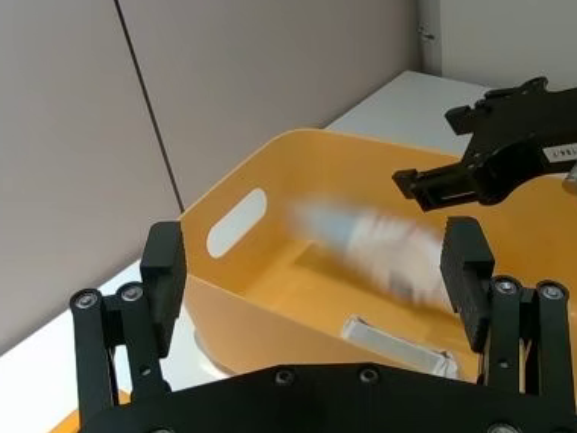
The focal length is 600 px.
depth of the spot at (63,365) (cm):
52.7
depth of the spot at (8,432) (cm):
47.6
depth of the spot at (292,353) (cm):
38.4
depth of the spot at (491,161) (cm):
31.3
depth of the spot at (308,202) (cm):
57.1
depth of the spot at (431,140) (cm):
76.0
